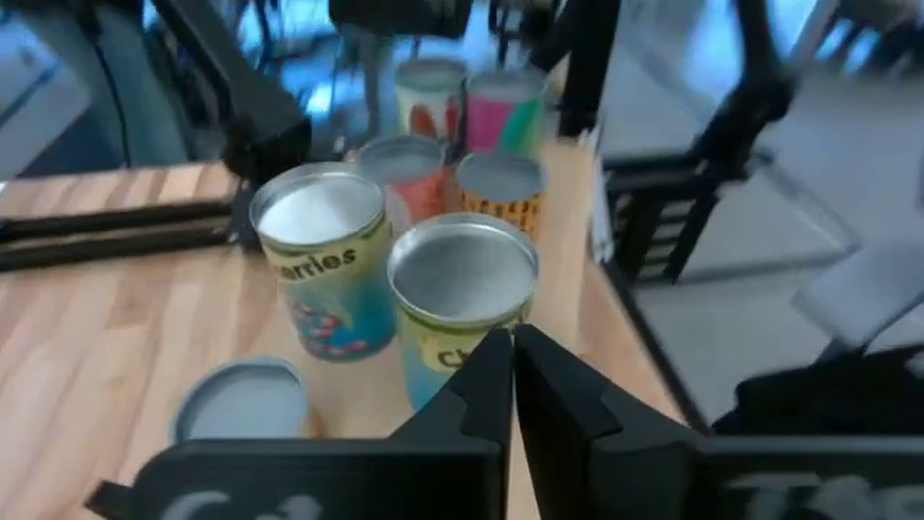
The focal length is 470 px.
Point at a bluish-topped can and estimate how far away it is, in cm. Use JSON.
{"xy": [319, 221], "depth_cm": 22.0}
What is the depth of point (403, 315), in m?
0.199
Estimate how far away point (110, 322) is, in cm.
47.4
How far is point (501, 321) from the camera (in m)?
0.189
